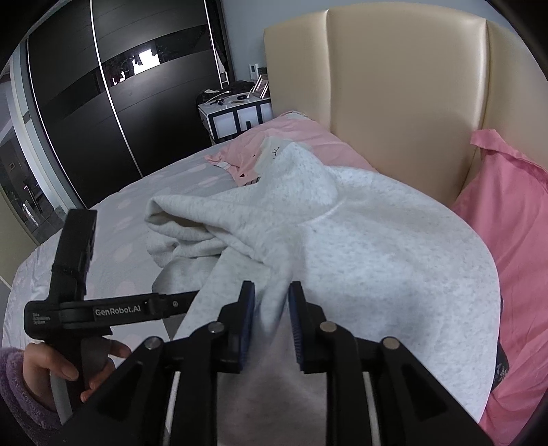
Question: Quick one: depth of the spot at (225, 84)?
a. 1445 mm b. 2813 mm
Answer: a

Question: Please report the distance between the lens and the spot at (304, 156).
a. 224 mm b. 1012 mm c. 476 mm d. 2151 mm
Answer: a

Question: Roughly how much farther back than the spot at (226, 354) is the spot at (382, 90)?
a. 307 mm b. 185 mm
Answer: a

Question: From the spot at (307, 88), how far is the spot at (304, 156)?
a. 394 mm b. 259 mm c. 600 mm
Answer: c

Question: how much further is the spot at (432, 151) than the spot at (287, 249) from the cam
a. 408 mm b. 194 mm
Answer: b

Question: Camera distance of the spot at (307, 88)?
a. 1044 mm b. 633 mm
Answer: b

